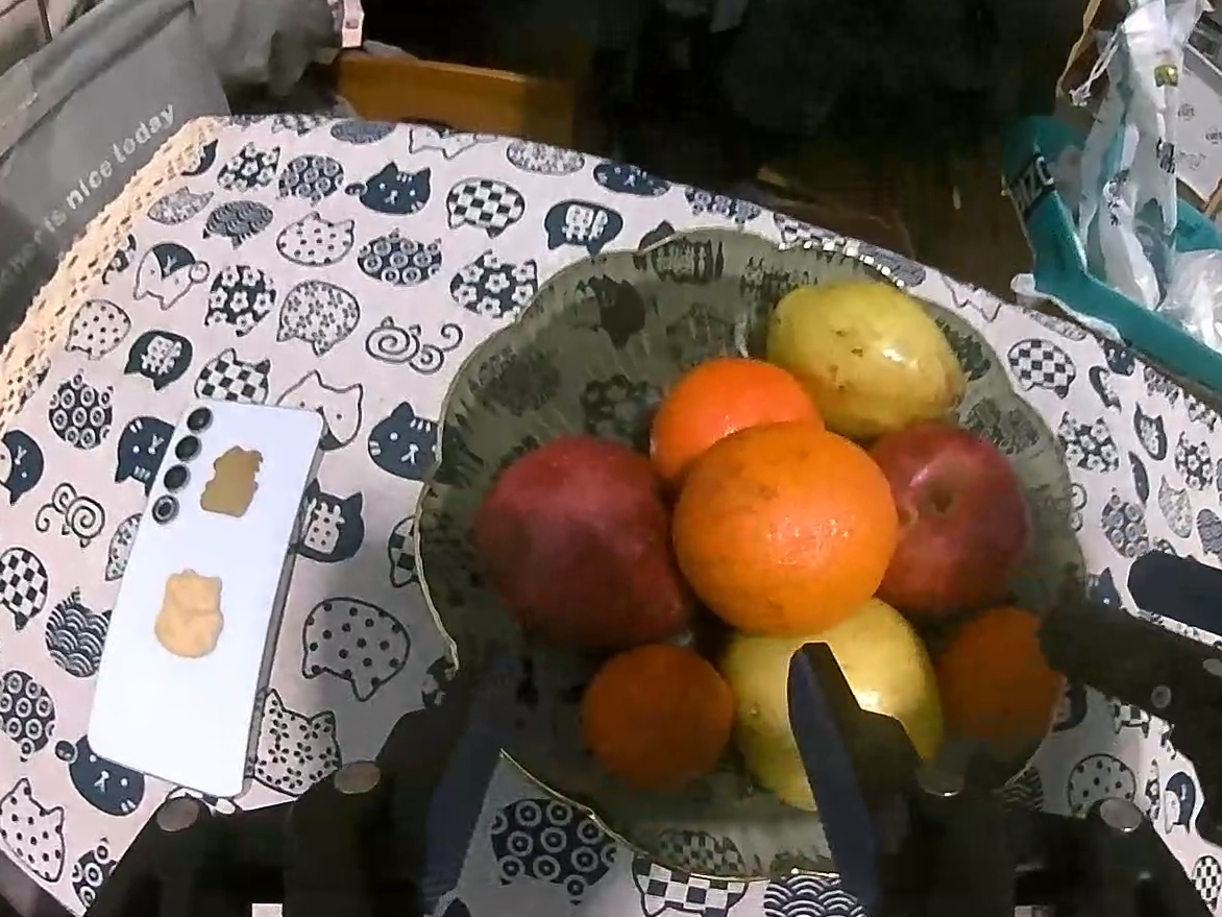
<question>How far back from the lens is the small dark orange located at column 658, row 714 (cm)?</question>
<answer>I'd estimate 17.1 centimeters.</answer>
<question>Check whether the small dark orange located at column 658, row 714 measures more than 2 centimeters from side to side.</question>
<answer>yes</answer>
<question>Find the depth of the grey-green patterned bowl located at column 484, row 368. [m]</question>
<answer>0.229 meters or so.</answer>
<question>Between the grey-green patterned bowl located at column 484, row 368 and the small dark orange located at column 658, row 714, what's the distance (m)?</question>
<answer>approx 0.137 meters</answer>
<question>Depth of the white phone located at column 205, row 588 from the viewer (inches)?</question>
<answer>The white phone located at column 205, row 588 sits about 7.8 inches away.</answer>
